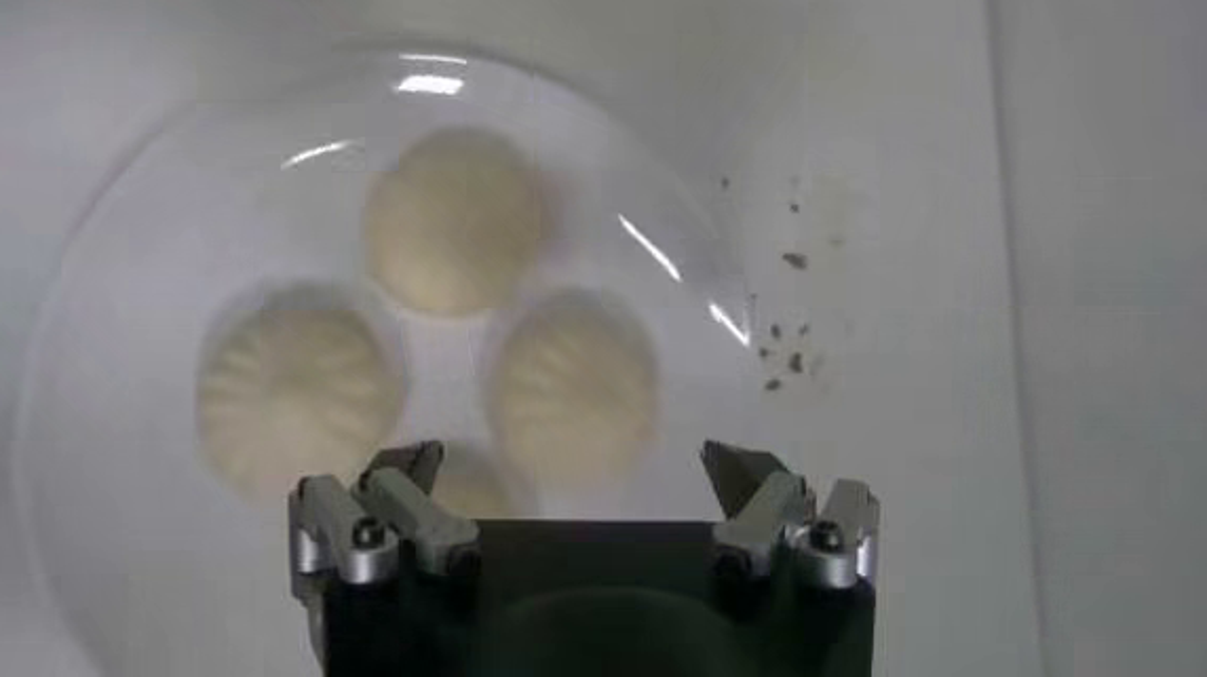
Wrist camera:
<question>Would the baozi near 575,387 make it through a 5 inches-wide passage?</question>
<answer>Yes</answer>
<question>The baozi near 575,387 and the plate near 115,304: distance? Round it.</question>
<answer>Approx. 0.20 meters</answer>
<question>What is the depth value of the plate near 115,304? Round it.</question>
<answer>Approx. 0.28 meters</answer>
